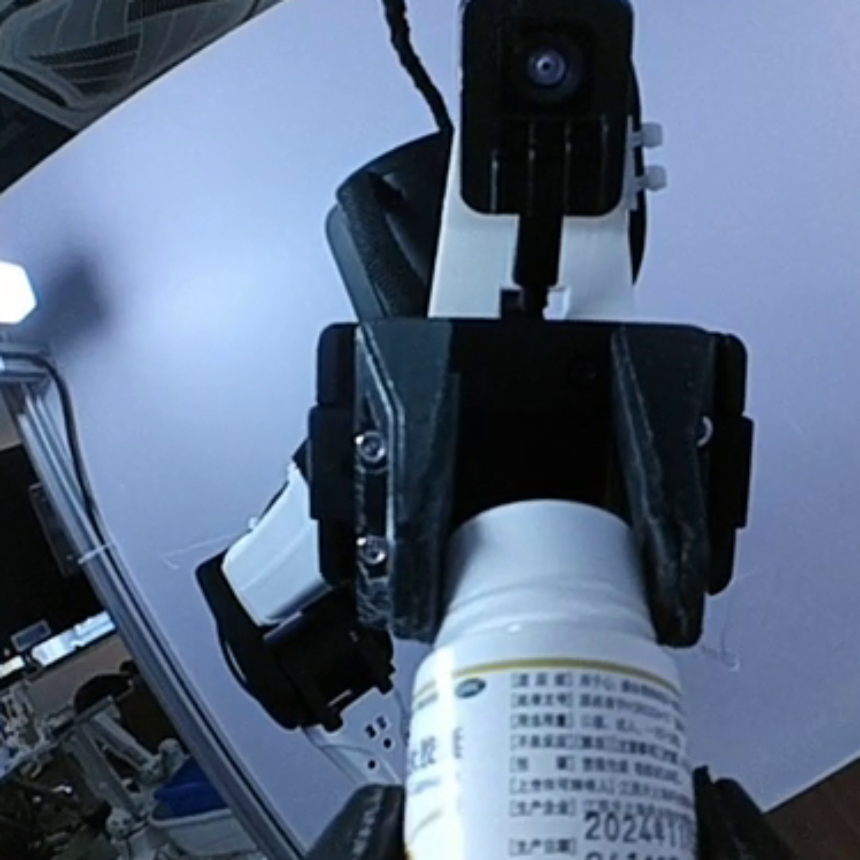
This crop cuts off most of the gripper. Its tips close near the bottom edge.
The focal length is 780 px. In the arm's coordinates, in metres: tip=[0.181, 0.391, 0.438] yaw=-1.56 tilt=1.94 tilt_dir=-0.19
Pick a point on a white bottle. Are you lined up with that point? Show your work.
White bottle: at (550, 803)
Where the gripper would land if it went straight down: (545, 817)
Offset right in the image ≈ 0.008 m
Offset up in the image ≈ -0.024 m
Image right, in the arm's axes = (cos(yaw), sin(yaw)) = (cos(-1.56), sin(-1.56)) = (0.011, -1.000)
Image up, in the arm's axes = (-sin(yaw), cos(yaw)) = (1.000, 0.011)
Move = offset right * image right + offset up * image up = 0.008 * (0.011, -1.000) + (-0.024) * (1.000, 0.011) = (-0.024, -0.008) m
New position = tip + move = (0.181, 0.391) + (-0.024, -0.008) = (0.157, 0.383) m
Length of the move = sqrt((-0.024)^2 + (-0.008)^2) = 0.025 m
Lined up (within 0.02 m)? 0.025 >= 0.02, so no
